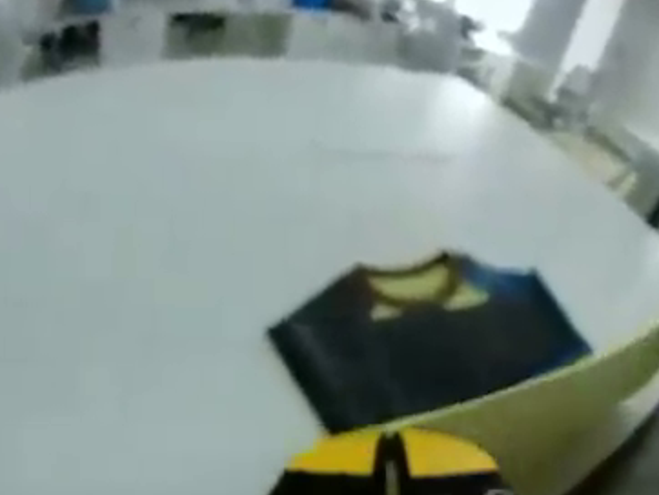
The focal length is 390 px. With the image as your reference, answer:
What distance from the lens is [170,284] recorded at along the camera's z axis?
373mm

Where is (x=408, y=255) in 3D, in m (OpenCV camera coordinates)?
(0.096, 0.010, 0.468)

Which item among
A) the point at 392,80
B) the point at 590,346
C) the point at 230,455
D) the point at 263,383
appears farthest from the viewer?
the point at 392,80

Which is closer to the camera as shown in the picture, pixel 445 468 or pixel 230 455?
pixel 445 468

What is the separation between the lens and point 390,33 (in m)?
2.335

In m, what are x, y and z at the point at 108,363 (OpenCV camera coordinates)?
(-0.200, 0.097, 0.293)

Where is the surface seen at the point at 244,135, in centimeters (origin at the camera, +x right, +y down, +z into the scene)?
(-14.8, -19.1, 63.9)

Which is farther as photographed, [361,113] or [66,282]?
[361,113]

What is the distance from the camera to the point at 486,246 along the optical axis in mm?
512

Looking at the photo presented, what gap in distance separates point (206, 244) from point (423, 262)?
0.828 feet

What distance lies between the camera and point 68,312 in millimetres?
321

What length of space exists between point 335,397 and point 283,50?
8.025 ft

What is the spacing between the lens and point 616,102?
11.174ft

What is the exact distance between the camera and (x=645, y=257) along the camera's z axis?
587 mm

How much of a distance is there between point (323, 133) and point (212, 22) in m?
4.422

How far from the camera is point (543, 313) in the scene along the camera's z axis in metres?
0.414

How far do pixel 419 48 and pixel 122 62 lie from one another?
1.913 meters

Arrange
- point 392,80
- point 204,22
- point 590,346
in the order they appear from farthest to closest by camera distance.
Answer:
point 204,22, point 392,80, point 590,346

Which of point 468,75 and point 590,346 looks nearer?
point 590,346

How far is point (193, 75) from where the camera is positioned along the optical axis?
0.854 metres

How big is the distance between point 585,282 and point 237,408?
50.5 centimetres

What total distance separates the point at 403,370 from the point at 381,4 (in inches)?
114.20

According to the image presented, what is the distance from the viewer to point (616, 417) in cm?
30.9
